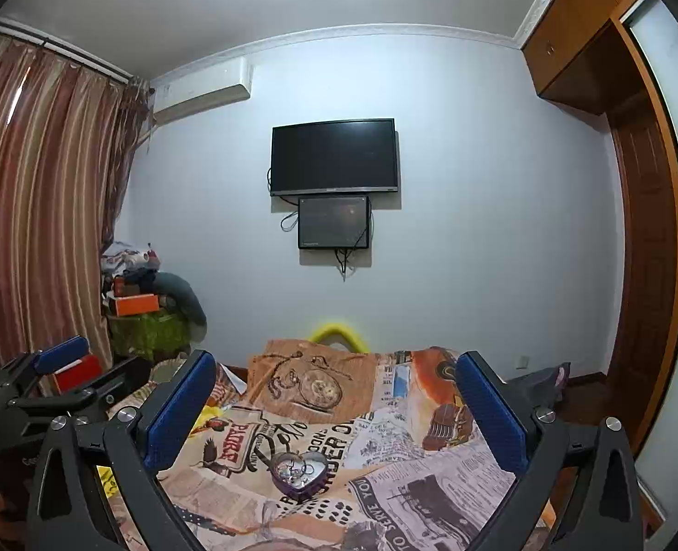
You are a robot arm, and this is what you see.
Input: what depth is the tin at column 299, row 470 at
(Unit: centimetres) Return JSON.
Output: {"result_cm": 40.0}
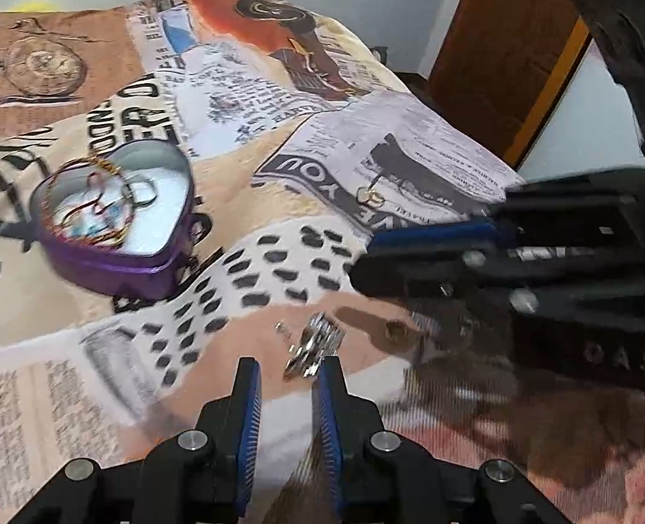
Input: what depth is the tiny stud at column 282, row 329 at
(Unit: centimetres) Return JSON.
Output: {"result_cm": 14.8}
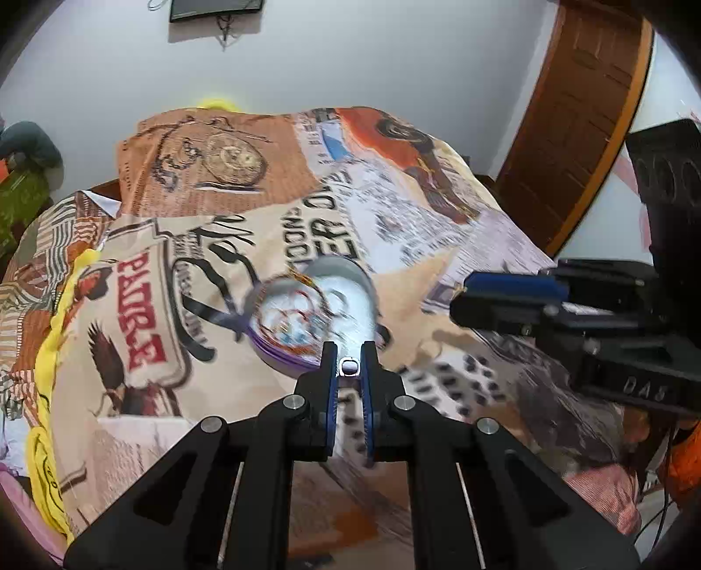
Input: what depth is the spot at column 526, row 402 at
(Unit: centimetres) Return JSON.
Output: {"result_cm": 15.1}
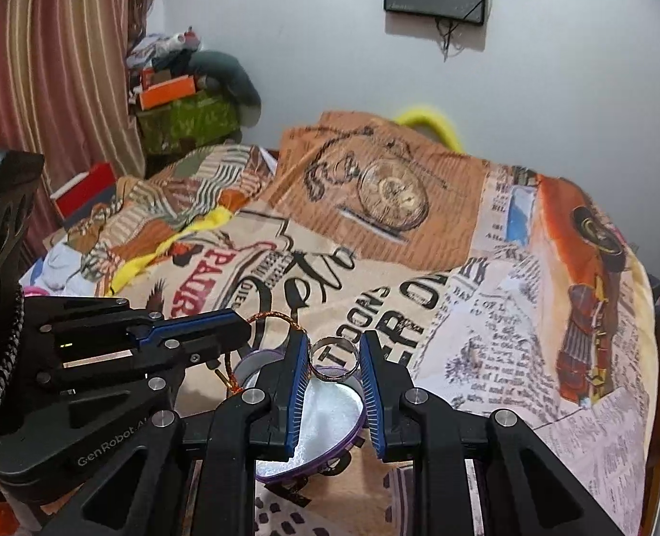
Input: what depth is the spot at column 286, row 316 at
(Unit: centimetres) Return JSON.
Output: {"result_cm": 25.6}
